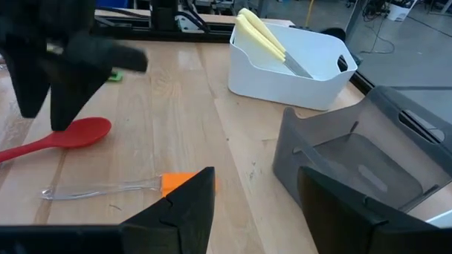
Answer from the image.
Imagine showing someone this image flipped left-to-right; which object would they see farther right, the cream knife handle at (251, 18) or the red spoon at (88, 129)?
the red spoon
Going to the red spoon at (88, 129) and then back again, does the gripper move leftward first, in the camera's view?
yes
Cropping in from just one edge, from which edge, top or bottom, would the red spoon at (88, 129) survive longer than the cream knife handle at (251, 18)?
top
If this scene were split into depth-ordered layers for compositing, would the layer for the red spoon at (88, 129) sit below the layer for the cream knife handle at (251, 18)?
no
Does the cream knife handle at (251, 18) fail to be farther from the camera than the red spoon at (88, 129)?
no
